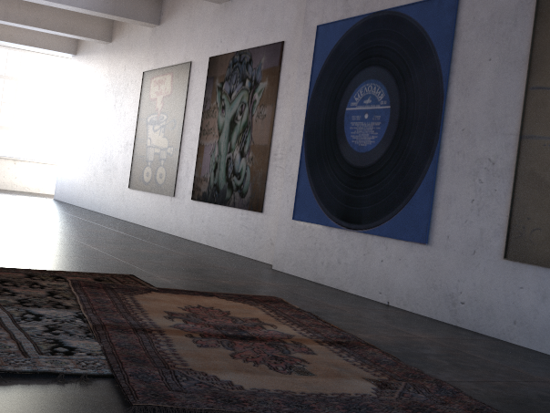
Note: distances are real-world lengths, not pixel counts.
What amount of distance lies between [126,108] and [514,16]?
33.2ft

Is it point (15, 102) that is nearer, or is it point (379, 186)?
point (379, 186)

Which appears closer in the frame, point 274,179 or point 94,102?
point 274,179

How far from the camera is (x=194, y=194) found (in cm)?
1178

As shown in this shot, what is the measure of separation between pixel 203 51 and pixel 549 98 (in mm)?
7179

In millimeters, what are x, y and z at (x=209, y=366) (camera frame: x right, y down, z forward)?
(-297, 728, 3696)

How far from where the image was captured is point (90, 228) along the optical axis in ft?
37.8

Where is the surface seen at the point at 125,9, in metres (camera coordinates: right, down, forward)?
(-2.56, -3.35, 13.63)

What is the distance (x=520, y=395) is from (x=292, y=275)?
180 inches

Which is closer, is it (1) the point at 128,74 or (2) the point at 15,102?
(1) the point at 128,74

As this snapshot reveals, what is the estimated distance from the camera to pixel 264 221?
9.79m

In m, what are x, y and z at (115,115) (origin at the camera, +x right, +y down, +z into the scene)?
(-3.13, -1.78, 15.69)

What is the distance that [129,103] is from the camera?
49.0 ft

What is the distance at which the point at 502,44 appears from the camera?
6.22 meters

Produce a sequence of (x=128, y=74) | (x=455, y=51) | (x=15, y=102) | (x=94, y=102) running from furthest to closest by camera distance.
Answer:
(x=15, y=102) > (x=94, y=102) > (x=128, y=74) > (x=455, y=51)

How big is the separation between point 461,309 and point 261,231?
389cm

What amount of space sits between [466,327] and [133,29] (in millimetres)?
10796

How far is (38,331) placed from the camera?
402 centimetres

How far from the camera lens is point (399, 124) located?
724 cm

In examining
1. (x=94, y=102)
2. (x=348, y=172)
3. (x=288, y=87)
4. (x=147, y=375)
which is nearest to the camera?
(x=147, y=375)

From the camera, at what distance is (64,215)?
44.7 feet

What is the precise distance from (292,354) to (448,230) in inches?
107

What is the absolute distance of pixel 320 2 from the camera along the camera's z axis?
343 inches
